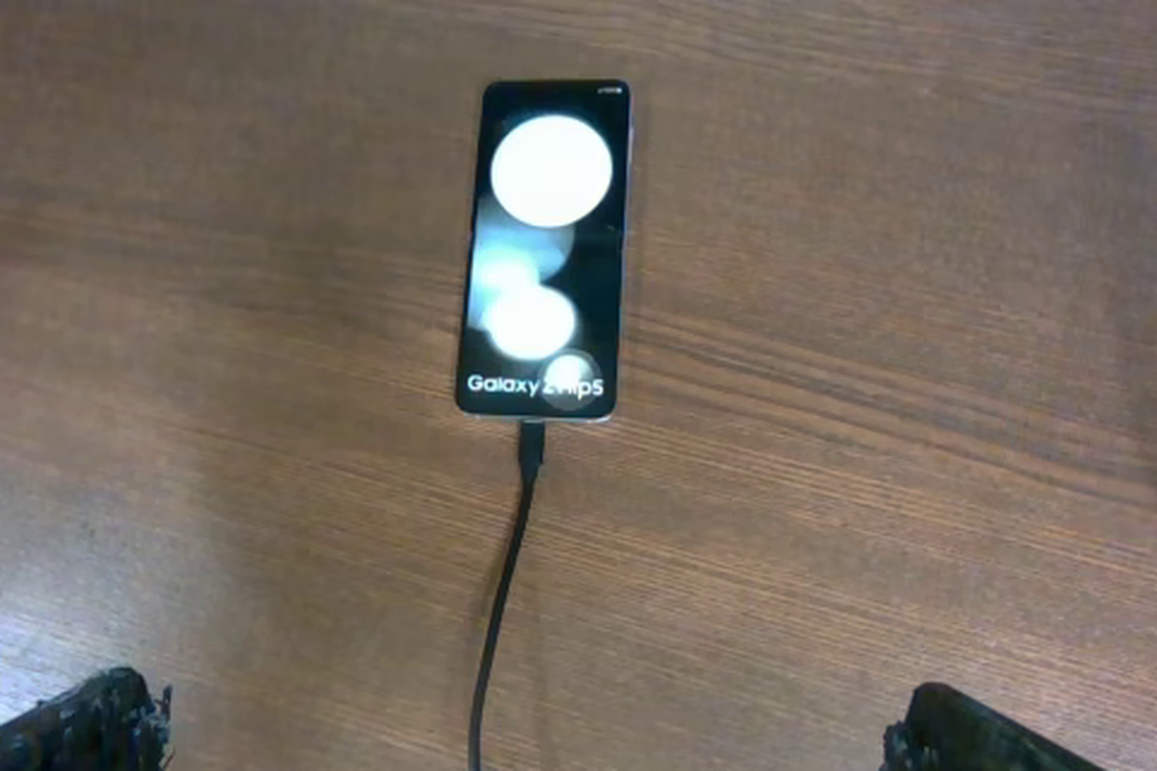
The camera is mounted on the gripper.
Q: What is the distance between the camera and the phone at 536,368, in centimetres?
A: roughly 34.3 cm
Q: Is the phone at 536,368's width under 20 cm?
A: yes
